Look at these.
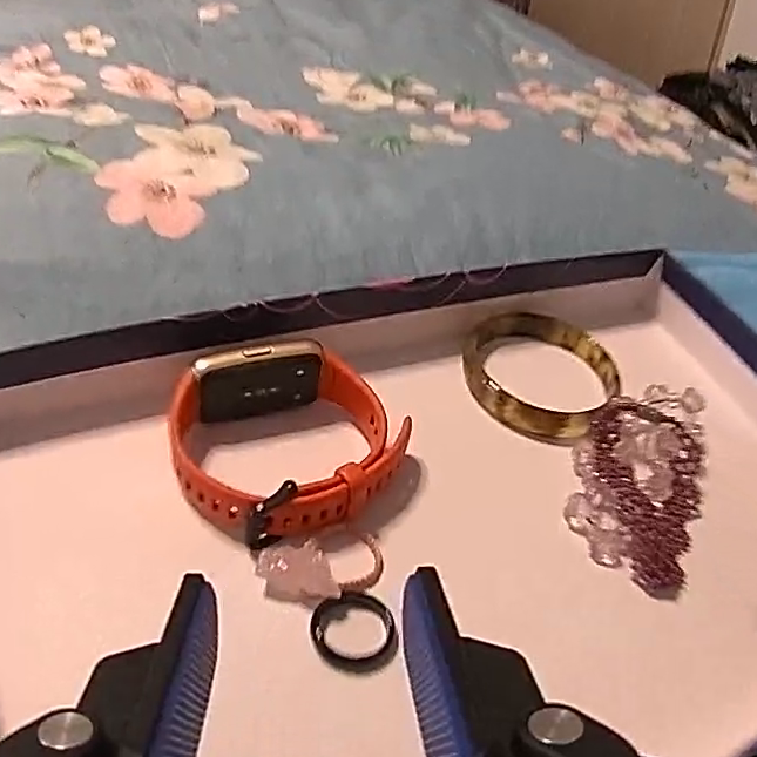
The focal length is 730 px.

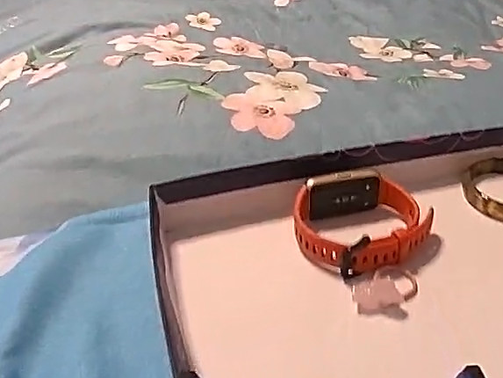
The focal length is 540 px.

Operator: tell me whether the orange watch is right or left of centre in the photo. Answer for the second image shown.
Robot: Right
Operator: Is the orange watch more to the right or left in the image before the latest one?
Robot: Left
